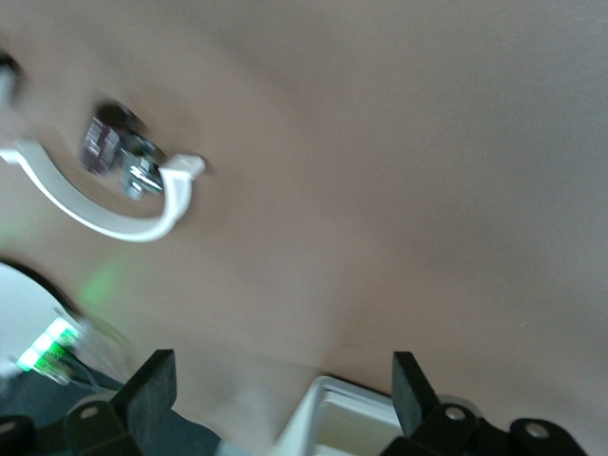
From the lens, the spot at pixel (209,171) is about 12.7 inches away.
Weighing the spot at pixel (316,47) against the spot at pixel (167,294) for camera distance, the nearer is the spot at pixel (316,47).
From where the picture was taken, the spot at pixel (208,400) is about 26.0 inches away.
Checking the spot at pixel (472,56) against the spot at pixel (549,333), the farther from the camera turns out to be the spot at pixel (549,333).
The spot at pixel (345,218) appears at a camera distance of 12.6 inches.
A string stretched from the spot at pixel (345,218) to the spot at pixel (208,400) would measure 20.0 inches.
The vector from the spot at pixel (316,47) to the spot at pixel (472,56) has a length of 3.8 inches.
